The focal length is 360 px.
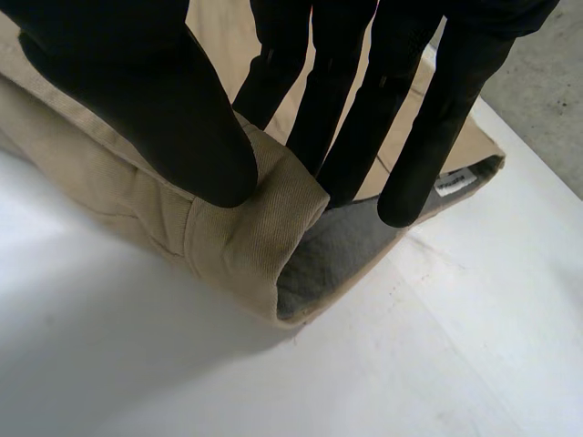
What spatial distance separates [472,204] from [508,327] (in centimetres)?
13.0

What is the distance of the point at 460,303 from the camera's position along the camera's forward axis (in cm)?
25.0

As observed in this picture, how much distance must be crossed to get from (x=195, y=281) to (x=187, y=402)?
0.049m

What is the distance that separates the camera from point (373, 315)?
0.203 meters

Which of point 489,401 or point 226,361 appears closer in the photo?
point 226,361

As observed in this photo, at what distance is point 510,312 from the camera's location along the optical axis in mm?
276

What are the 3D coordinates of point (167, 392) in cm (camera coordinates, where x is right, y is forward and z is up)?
(-4.5, 13.1, -6.5)

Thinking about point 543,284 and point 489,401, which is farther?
point 543,284

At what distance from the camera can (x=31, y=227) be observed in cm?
14.1

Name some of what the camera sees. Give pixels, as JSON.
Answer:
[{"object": "small white label", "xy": [454, 181]}]

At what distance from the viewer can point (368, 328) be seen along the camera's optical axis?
0.196 meters

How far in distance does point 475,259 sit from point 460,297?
5.6cm

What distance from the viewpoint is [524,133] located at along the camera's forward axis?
0.626 meters

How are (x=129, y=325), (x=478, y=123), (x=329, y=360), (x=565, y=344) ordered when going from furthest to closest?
(x=478, y=123) → (x=565, y=344) → (x=329, y=360) → (x=129, y=325)

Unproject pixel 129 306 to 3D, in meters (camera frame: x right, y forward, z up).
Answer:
(-0.063, 0.142, -0.036)

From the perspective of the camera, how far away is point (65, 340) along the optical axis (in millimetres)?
125

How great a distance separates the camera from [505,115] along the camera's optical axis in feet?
2.093

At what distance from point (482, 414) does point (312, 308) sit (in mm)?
119
